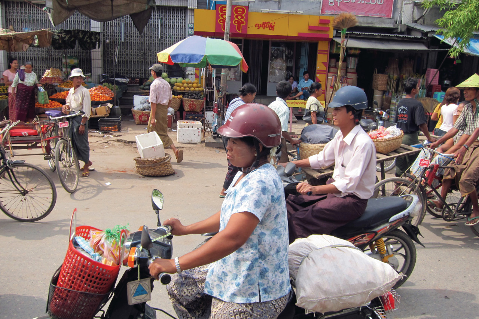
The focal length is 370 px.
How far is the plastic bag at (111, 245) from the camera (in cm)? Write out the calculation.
Edge pixels: (116, 225), (116, 265)
True span ≈ 20.2 cm
Apparent span = 265 - 225 = 40 px
Depth = focal length × true span / apparent span = 370 × 20.2 / 40 = 186.8 cm
